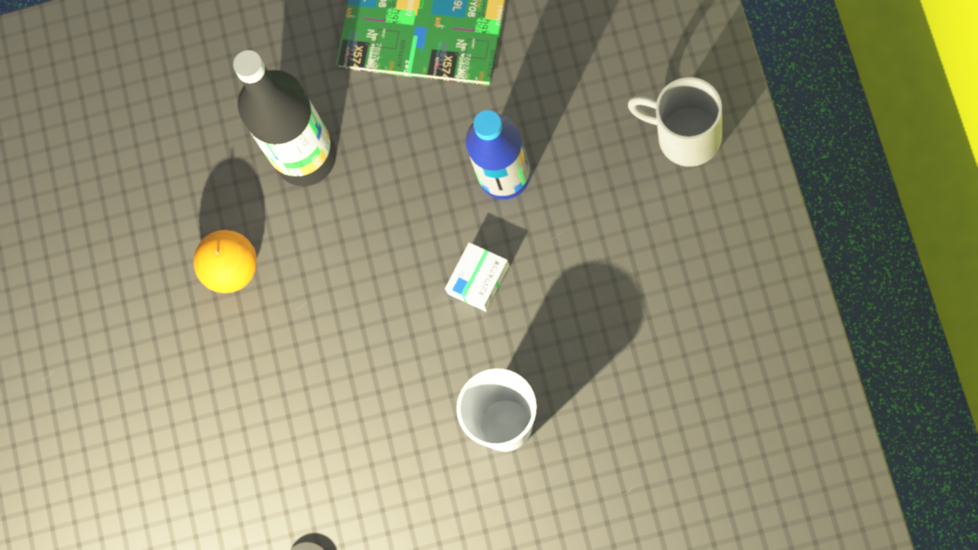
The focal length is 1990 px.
Q: What distance separates the cup located at x=497, y=409 from the camera?
A: About 227 cm.
Q: In the actual world, the bottle located at x=497, y=155 is how far from point x=518, y=445?
A: About 33 cm.
Q: How far away does point x=518, y=445 sit from the point where this was shot?
A: About 224 cm.
